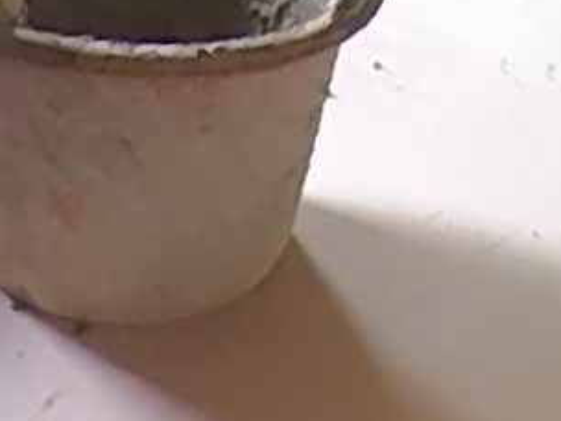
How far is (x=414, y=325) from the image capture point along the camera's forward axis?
0.715 m

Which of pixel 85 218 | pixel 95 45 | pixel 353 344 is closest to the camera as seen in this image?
pixel 95 45

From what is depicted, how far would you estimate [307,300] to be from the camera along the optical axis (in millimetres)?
706

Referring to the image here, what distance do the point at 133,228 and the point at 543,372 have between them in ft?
0.795

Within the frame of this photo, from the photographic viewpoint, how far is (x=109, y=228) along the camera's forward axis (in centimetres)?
60.7

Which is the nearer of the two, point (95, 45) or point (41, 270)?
point (95, 45)

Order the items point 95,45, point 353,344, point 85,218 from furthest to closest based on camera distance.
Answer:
point 353,344
point 85,218
point 95,45

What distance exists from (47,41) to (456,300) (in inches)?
12.26

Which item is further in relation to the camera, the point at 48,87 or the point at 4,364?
the point at 4,364

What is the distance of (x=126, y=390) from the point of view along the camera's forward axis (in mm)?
627

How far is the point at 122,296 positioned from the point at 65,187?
0.240ft

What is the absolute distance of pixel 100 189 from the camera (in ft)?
1.953

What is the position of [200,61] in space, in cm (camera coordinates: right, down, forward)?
(-3.7, -6.8, 53.5)

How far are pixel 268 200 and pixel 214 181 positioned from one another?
47mm

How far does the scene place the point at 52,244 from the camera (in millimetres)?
623

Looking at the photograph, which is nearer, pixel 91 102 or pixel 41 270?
pixel 91 102

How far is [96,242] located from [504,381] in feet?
0.792

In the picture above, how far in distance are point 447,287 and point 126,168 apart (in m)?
0.240

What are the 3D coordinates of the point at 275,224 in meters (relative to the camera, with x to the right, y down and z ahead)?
(-0.003, 0.008, 0.660)

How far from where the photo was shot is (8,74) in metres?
0.573

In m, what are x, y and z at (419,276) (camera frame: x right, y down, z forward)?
(0.089, 0.042, 0.745)

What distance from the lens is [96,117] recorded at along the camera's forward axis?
575 mm

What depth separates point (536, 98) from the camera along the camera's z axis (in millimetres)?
1024
